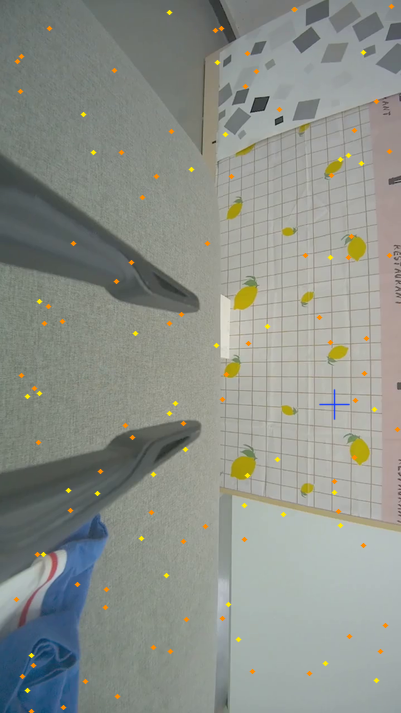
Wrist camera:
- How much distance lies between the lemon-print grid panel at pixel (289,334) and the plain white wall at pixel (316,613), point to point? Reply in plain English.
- Around 102.6 centimeters.
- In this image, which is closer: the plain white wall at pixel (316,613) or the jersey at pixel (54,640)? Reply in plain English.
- The jersey is the nearer one.
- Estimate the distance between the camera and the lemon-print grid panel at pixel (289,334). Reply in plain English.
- Around 92.3 centimeters.
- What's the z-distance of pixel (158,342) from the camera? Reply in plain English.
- 31.6 centimeters or so.
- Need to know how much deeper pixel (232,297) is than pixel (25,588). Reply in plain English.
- 86.3 centimeters, approximately.
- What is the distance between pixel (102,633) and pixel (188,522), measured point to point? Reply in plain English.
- Best guess: 14.9 centimeters.
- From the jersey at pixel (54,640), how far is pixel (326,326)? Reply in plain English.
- 88.9 centimeters
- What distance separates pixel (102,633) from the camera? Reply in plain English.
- About 23.2 centimeters from the camera.
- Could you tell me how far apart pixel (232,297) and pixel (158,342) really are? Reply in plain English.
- Roughly 77.1 centimeters.
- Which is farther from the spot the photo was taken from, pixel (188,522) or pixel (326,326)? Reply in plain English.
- Probably pixel (326,326).
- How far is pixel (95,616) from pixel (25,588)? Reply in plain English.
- ~8.4 centimeters
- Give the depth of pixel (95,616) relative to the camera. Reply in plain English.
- About 22.6 centimeters from the camera.
